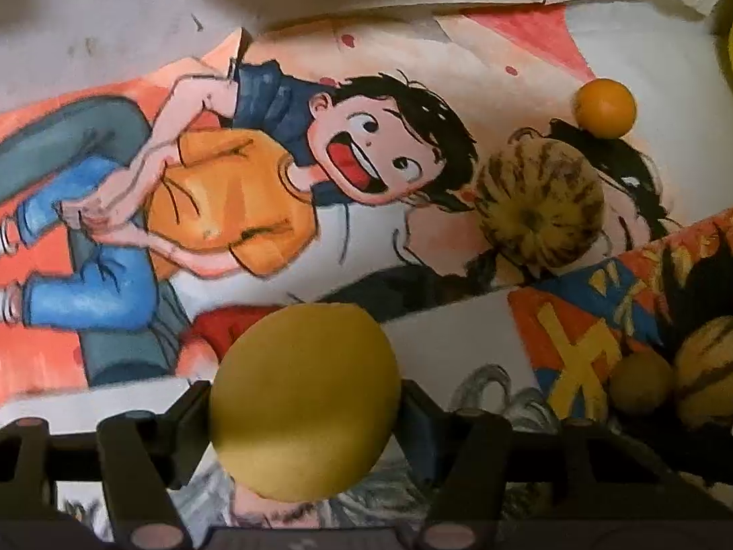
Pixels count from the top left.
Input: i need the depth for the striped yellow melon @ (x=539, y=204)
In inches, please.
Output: 6 inches
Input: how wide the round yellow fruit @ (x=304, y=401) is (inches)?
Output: 2 inches
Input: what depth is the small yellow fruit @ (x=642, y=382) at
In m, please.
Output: 0.16 meters
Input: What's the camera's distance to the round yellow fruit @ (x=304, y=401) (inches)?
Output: 5 inches
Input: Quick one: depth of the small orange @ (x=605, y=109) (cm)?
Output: 21 centimeters
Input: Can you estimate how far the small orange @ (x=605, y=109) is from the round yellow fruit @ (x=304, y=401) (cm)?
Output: 21 centimeters
